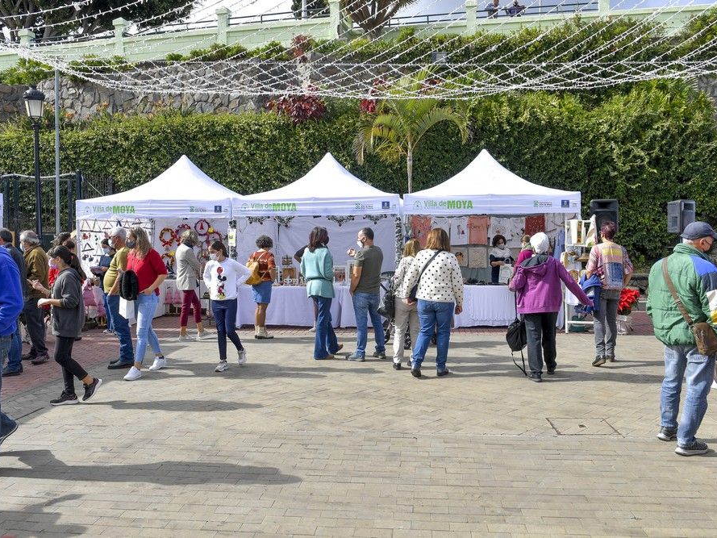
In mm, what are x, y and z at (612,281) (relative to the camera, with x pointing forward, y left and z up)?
(8792, -3206, -163)

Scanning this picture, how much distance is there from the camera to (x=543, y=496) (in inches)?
169

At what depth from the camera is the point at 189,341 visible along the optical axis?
1085 cm

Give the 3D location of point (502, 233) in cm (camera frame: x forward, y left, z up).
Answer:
(1474, -305, 75)

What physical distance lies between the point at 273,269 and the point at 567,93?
1207 centimetres

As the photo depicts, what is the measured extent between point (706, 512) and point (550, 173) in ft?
49.7

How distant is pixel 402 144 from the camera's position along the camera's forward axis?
720 inches

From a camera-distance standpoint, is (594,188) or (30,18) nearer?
(594,188)

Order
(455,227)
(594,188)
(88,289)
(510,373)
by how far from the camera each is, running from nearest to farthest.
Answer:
(510,373), (88,289), (455,227), (594,188)

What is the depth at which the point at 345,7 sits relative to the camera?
68.0ft

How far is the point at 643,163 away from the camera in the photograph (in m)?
17.6

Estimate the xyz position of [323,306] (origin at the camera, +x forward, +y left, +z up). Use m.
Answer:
(9.13, 0.45, -0.50)

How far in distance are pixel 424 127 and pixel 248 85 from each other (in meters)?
5.61

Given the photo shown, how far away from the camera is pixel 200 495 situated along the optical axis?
431 centimetres

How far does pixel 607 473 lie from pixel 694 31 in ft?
60.3

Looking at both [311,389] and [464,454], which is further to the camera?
[311,389]

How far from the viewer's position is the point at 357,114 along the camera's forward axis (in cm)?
1916

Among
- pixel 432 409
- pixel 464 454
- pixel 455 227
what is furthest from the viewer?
pixel 455 227

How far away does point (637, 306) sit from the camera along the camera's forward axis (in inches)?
600

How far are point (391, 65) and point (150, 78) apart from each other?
802 cm

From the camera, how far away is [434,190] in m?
12.3

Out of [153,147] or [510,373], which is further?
[153,147]

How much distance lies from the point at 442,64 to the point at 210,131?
267 inches
